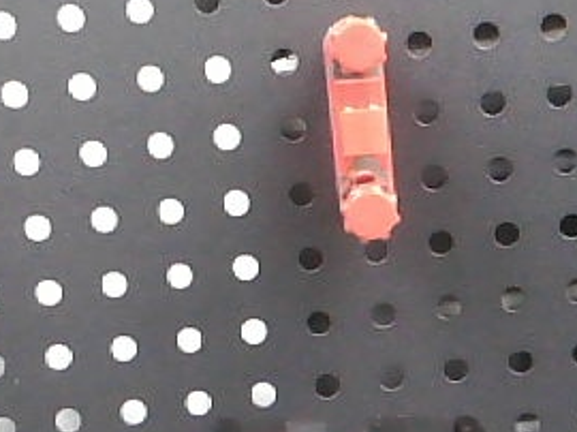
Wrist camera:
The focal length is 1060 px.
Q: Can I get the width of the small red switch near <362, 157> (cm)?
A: about 1.3 centimetres
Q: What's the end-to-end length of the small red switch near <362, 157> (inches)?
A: about 1.9 inches
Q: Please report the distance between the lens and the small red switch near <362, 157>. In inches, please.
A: about 9.3 inches
